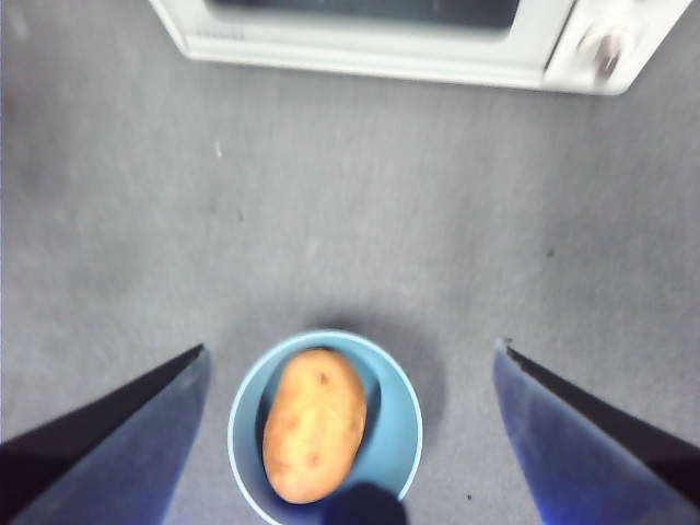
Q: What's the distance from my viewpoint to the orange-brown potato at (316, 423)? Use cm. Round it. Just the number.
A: 30
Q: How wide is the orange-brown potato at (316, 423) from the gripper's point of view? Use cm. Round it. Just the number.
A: 6
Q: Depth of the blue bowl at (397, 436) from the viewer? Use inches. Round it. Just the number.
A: 13
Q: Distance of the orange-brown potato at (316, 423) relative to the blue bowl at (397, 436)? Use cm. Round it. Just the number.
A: 6
